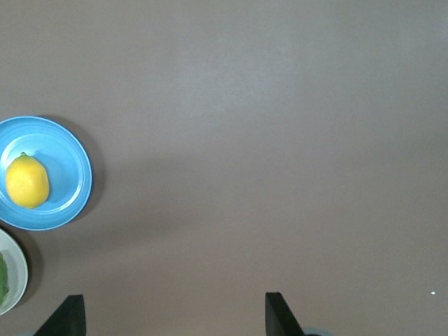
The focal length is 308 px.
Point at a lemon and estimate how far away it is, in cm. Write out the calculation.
Location: (28, 180)
Edges: (9, 165), (45, 200)
Size in pixels = sqrt((45 - 9)^2 + (200 - 165)^2) = 50 px
Real size: about 7.6 cm
Depth = focal length * real size / size in pixels = 308 * 7.6 / 50 = 46.8 cm
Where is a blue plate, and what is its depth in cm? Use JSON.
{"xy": [66, 156], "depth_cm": 53.3}
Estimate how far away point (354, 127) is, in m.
0.559
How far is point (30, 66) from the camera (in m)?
0.508
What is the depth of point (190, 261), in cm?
59.3
